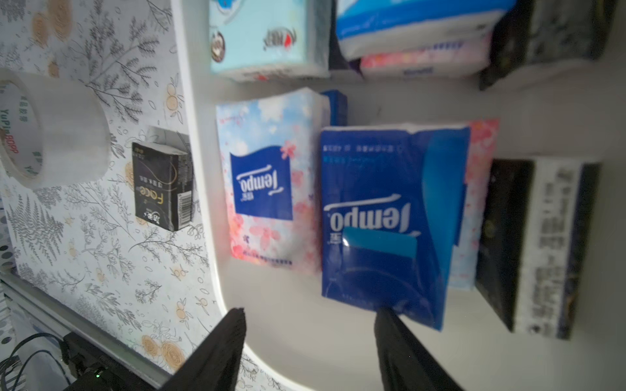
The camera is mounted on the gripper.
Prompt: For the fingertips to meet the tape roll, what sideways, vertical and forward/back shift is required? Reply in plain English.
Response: The move is 0.220 m to the left, 0.046 m up and 0.125 m forward.

